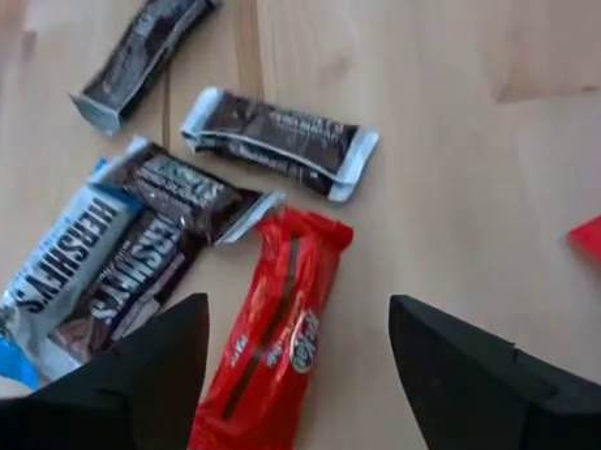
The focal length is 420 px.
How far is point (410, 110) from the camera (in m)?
0.16
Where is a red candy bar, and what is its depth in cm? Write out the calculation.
Pixel: (250, 406)
Endpoints: (232, 330), (314, 352)
Size in the image = sqrt((314 - 232)**2 + (352 - 330)**2) = 85 px
True size ~ 2.7 cm
Distance = focal length * true size / size in the image = 420 * 2.7 / 85 = 13.3 cm
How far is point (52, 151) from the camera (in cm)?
19.9
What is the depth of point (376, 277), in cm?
14.7
